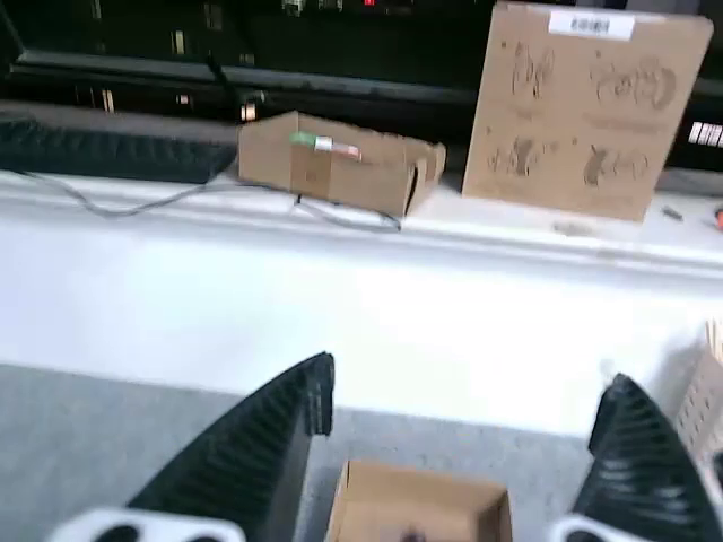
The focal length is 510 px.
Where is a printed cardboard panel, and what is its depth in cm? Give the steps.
Location: (588, 107)
Edge pixels: (479, 90), (680, 121)
Span in the image = sqrt((680 - 479)^2 + (121 - 90)^2) = 203 px
Real span: about 18.7 cm
Depth = focal length * real span / span in the image = 510 * 18.7 / 203 = 47.0 cm
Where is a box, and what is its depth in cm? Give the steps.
Location: (418, 499)
Edge pixels: (332, 501), (510, 501)
Span in the image = 510 - 332 = 178 px
Real span: about 16.5 cm
Depth = focal length * real span / span in the image = 510 * 16.5 / 178 = 47.3 cm
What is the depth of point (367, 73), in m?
0.716
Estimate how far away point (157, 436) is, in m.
0.562
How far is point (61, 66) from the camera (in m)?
0.759
